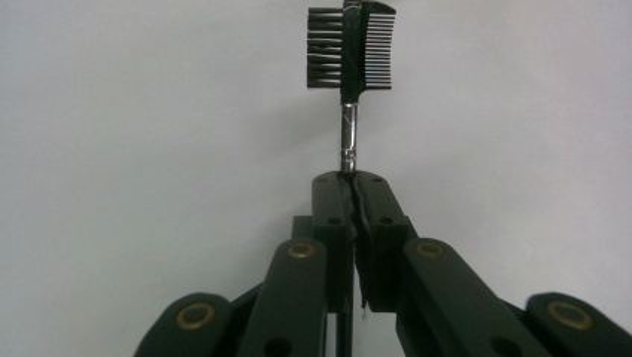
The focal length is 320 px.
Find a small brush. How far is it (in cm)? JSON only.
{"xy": [349, 31], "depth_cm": 8.2}
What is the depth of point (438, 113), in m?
0.152
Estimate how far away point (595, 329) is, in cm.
5.1
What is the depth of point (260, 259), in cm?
13.2
